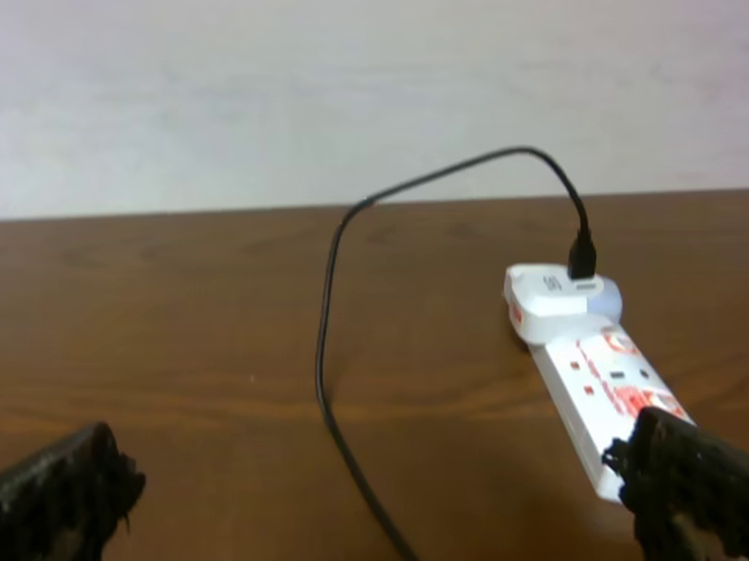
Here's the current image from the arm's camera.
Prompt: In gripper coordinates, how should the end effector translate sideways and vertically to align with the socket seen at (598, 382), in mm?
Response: Move 143 millimeters right and 114 millimeters down.

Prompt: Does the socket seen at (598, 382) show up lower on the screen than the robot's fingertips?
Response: No.

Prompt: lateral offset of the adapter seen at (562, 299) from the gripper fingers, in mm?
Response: Approximately 130 millimeters right.

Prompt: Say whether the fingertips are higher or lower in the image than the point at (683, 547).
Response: In the image, the fingertips appear higher than the point at (683, 547).

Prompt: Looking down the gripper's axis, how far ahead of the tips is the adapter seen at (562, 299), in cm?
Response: Approximately 22.6 centimeters.

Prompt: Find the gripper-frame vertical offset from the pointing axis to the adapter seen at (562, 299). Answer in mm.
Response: Go 80 millimeters down.

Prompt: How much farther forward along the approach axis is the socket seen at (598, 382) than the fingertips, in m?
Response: 0.183 meters more.

